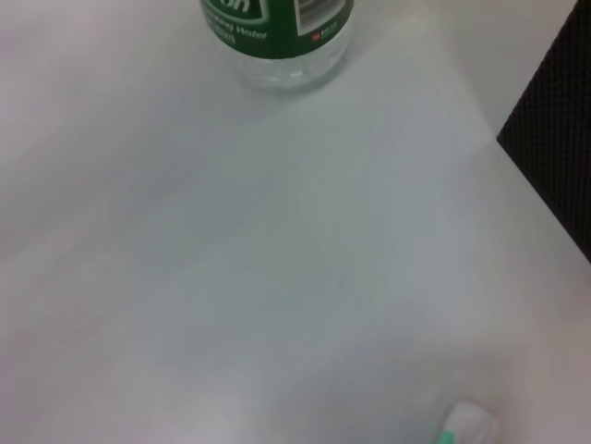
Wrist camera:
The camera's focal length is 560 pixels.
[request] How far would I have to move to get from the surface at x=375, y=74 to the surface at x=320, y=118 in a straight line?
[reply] 3.1 cm or so.
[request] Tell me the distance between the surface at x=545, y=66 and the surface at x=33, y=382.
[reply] roughly 20.8 cm
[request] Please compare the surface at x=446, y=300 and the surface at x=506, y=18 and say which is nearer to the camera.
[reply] That would be the surface at x=446, y=300.
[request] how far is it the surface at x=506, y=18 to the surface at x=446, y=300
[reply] Approximately 12.6 cm.
